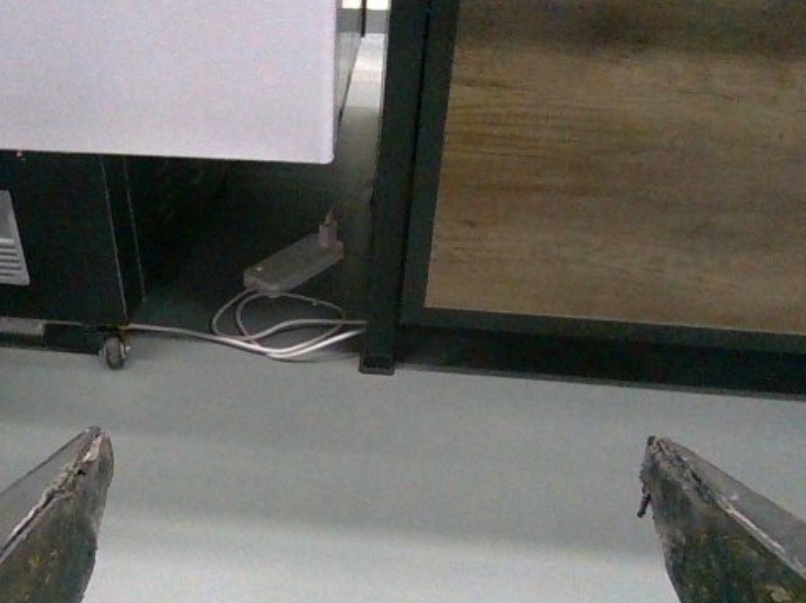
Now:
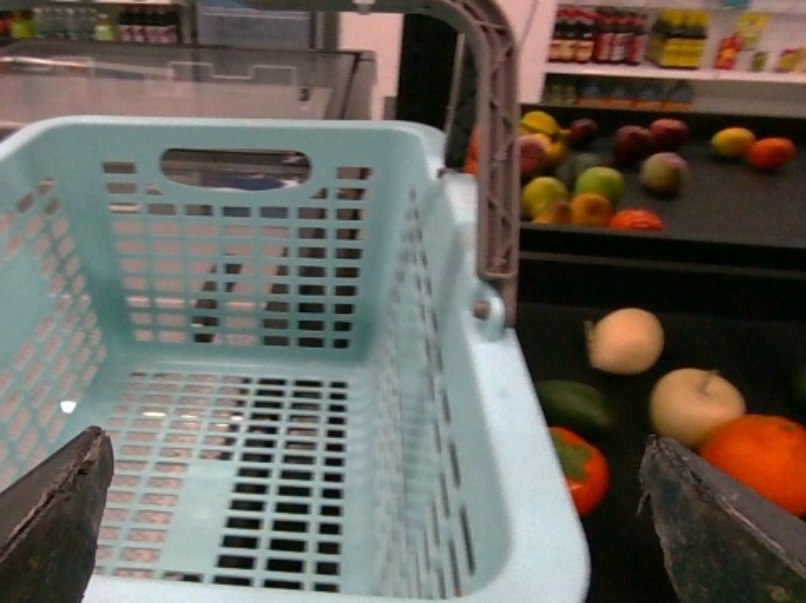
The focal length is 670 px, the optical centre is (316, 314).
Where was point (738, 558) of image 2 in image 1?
on the gripper
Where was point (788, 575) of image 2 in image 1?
on the gripper
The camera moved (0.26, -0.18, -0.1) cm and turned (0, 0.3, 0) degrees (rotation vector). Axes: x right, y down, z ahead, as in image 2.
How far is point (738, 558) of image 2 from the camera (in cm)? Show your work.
Same point in image 1: it moves with the camera, so can't triangulate
Depth: about 8.1 cm
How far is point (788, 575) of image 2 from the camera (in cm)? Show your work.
Same point in image 1: it moves with the camera, so can't triangulate
Depth: about 7.3 cm
